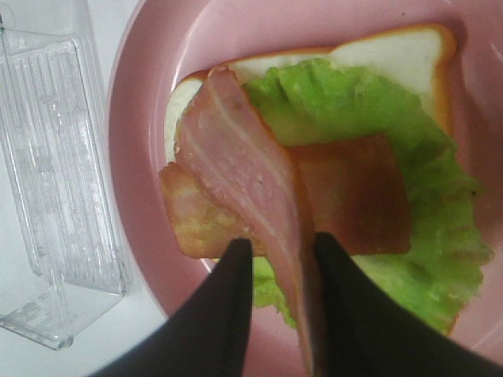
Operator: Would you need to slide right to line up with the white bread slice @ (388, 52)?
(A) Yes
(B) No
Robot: A
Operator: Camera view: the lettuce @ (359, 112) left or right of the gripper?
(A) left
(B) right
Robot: B
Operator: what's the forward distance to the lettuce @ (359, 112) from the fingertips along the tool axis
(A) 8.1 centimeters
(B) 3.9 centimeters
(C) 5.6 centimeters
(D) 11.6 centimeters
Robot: B
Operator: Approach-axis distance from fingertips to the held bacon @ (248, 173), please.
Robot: 1.6 centimeters
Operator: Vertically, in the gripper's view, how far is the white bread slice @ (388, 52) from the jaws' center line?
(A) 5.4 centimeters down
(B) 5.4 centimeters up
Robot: B
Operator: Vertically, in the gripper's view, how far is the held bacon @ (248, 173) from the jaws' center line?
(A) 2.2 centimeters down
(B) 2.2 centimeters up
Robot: B
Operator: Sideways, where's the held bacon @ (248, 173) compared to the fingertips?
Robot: 0.7 centimeters left
